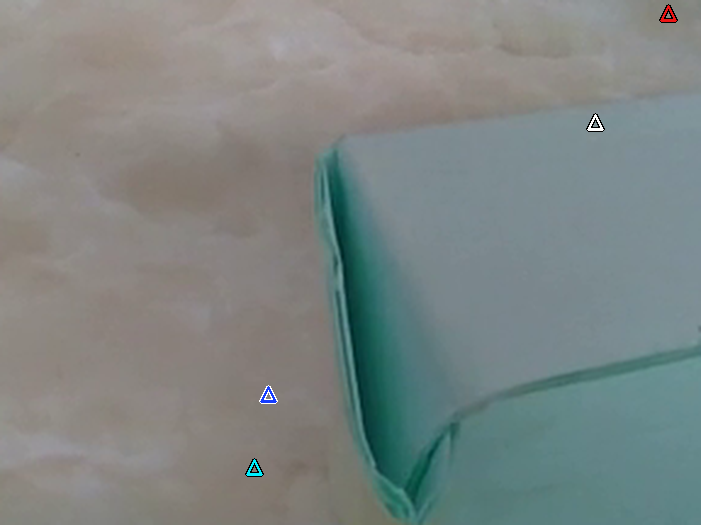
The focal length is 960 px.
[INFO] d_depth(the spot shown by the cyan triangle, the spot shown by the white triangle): 8.3 cm.
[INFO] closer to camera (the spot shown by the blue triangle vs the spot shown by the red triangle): The spot shown by the blue triangle.
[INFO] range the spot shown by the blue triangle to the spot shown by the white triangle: 10.6 cm.
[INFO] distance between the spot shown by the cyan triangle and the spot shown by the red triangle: 16.4 cm.
